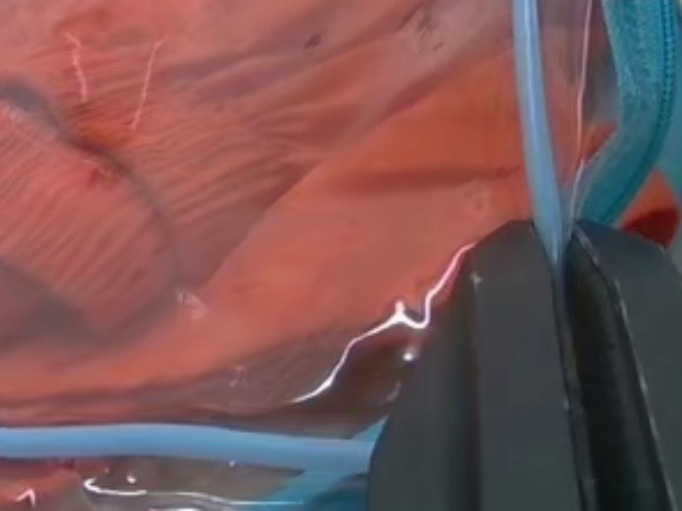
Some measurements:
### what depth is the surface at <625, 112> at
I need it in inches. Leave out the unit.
4.2

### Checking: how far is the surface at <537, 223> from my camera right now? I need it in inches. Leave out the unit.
3.5

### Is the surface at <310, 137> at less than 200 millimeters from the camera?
Yes.

